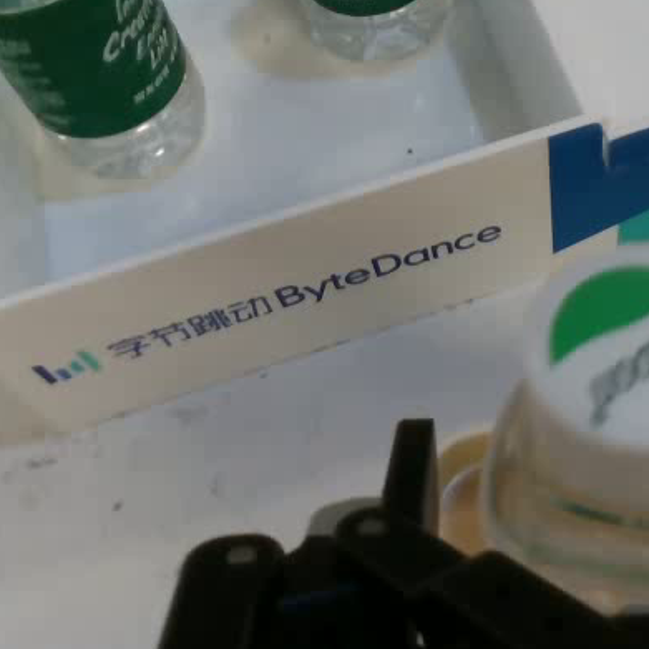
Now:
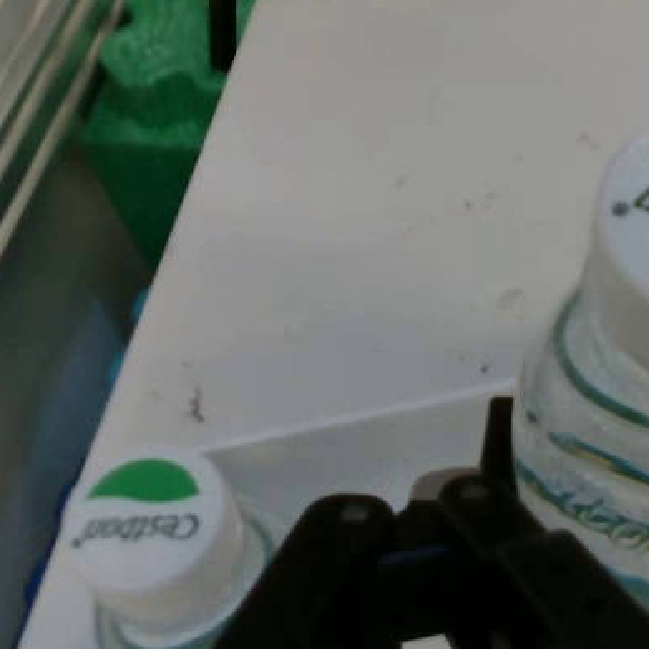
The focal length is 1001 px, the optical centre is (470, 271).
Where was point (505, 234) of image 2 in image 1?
out of view
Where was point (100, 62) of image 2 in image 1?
out of view
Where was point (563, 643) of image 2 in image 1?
on the gripper
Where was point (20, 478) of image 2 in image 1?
out of view
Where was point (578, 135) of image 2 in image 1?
out of view
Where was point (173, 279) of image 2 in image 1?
out of view
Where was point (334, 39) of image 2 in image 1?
out of view
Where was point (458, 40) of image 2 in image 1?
out of view
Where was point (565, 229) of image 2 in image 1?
out of view
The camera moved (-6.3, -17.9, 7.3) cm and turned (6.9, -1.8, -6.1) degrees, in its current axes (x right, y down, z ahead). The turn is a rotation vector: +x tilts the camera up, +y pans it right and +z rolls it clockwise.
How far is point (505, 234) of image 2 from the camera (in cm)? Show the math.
Same point in image 1: out of view, so can't triangulate
Depth ≈ 47.4 cm
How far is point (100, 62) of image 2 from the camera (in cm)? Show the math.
Same point in image 1: out of view, so can't triangulate
Depth ≈ 66.7 cm
